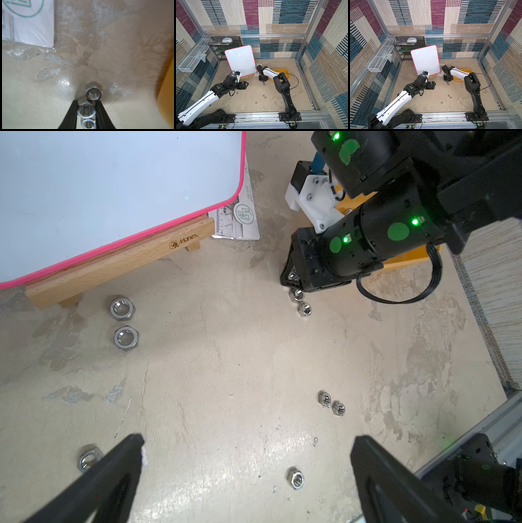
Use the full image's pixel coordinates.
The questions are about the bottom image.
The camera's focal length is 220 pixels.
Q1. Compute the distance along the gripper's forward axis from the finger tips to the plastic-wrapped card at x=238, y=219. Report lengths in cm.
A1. Looks like 29.4 cm.

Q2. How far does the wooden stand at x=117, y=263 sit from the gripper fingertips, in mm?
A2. roughly 203 mm

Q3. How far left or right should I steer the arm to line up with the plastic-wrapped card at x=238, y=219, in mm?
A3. Roughly 21 mm left for the plastic-wrapped card at x=238, y=219.

